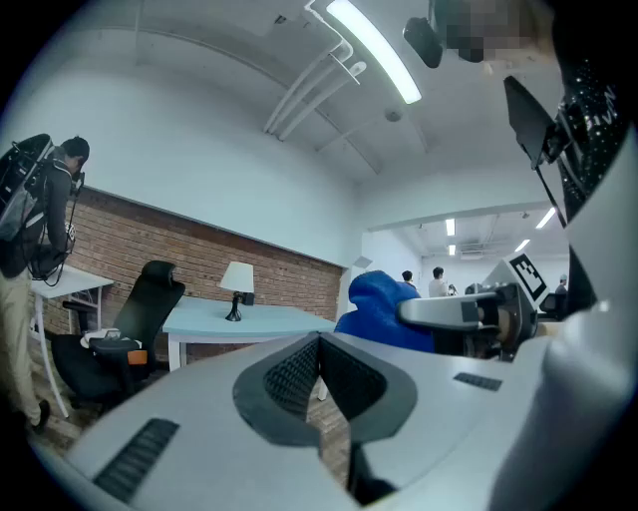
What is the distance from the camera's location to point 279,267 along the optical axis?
5.821ft

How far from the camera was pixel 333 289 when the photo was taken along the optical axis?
7.860ft

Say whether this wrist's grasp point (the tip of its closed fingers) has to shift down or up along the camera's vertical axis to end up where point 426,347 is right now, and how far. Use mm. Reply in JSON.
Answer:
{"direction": "down", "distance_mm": 36}

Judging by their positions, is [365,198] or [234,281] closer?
[234,281]

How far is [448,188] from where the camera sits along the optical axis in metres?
1.577

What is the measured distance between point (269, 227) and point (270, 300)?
0.842m

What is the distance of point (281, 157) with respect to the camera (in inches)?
66.68

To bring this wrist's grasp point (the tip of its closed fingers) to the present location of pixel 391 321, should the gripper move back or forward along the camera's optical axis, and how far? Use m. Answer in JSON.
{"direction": "forward", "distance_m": 0.026}

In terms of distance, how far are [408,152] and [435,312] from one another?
302.2cm

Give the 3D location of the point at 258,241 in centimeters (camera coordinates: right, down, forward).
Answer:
(-64.2, -16.7, 154.3)

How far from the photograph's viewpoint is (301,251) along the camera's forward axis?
185.1 cm

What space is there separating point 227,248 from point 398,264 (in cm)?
418.1

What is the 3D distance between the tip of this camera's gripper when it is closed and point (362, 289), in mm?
72

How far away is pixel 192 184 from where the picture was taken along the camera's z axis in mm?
1042

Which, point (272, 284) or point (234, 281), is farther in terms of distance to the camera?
point (272, 284)

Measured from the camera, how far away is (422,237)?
4.384m

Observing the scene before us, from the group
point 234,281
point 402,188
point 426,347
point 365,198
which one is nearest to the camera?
point 426,347

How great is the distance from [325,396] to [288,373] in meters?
1.748

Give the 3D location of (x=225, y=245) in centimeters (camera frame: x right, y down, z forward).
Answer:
(-93.3, -11.7, 137.2)

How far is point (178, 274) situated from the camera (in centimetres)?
105.7

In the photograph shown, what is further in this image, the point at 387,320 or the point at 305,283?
the point at 305,283

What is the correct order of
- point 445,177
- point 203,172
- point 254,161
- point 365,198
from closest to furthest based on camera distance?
point 203,172 → point 254,161 → point 445,177 → point 365,198

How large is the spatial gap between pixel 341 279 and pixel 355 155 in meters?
2.114

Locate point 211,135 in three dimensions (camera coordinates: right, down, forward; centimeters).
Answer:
(-110.5, -125.9, 110.6)

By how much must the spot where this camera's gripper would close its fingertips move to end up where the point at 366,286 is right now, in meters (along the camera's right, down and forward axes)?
(0.046, -0.019, 0.055)

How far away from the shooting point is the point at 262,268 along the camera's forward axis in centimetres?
163.0

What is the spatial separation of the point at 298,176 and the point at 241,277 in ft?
5.213
